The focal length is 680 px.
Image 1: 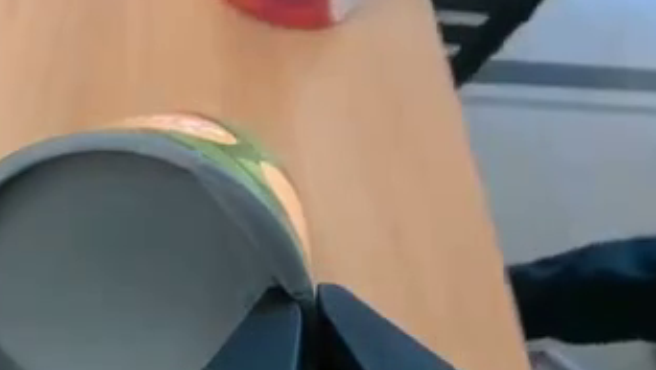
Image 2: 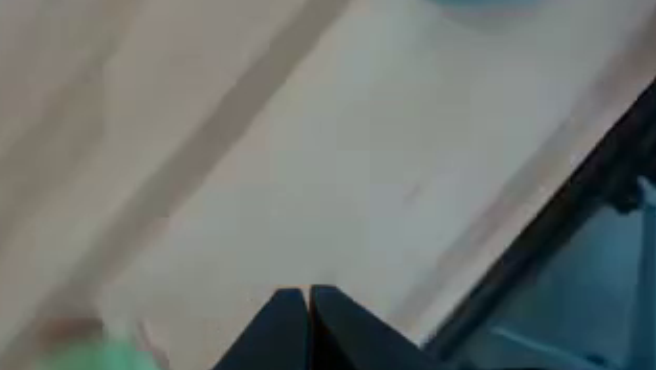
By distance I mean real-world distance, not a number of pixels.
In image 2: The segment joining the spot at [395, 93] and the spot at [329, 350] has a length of 210 millimetres.
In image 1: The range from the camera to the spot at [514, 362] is 198 millimetres.
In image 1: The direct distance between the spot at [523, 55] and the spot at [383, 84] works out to 1474 millimetres.
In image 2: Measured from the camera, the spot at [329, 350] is 85 millimetres away.
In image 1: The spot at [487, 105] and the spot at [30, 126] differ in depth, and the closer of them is the spot at [30, 126].
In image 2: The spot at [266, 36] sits 262 millimetres from the camera.
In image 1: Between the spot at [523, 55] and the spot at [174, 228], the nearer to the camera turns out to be the spot at [174, 228].
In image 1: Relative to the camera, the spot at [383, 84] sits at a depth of 226 millimetres.
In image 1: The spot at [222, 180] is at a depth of 99 millimetres.
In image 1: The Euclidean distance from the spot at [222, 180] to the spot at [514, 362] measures 130 millimetres.
